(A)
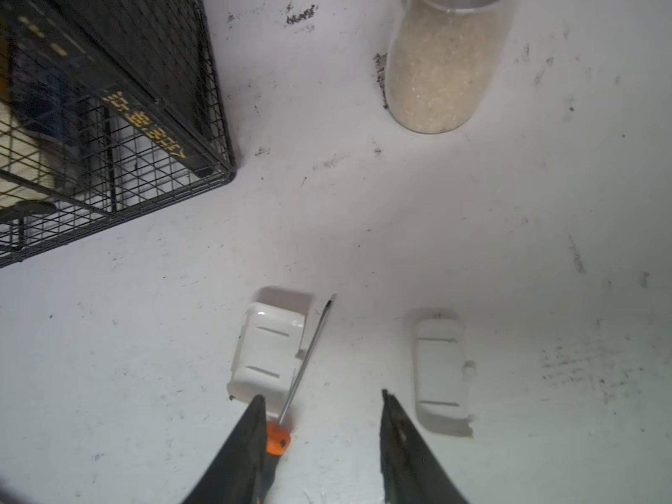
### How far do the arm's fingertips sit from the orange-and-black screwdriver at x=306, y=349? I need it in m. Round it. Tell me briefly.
0.08m in a straight line.

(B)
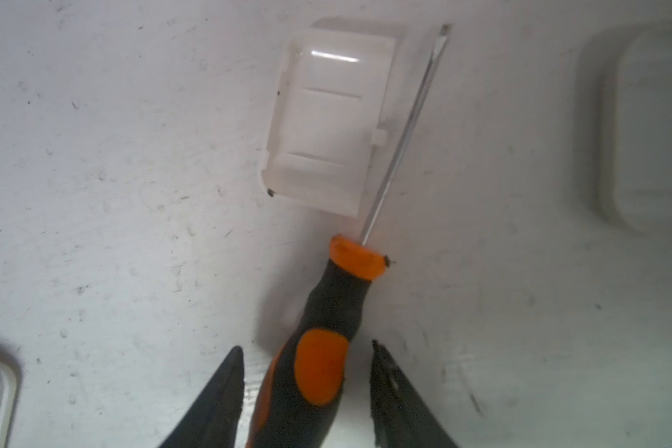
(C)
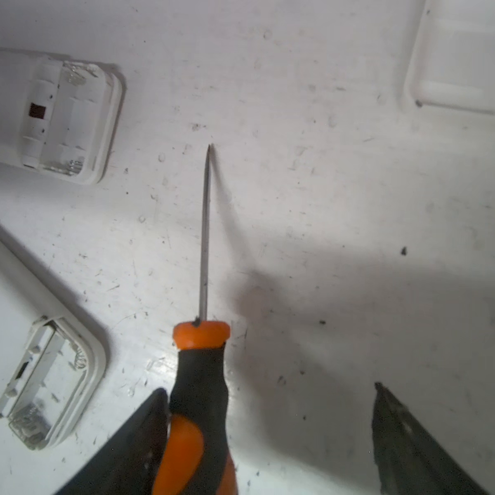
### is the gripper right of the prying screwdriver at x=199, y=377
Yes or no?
yes

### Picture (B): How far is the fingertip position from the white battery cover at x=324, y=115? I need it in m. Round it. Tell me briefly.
The fingertips are 0.08m from the white battery cover at x=324, y=115.

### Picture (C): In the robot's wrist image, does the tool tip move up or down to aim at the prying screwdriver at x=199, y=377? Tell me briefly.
It's up.

